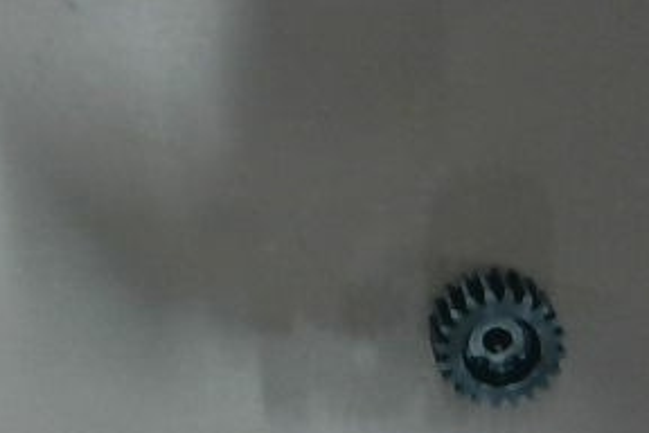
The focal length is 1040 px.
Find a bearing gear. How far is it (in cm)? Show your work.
Position in the image: (499, 346)
Edge pixels: (474, 273), (516, 399)
Size in the image = sqrt((516 - 474)^2 + (399 - 273)^2) = 133 px
Physical size ≈ 2.2 cm
Distance = focal length * physical size / size in the image = 1040 * 2.2 / 133 = 17.2 cm
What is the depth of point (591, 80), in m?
0.17
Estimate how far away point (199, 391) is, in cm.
18.7
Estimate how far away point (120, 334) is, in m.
0.18
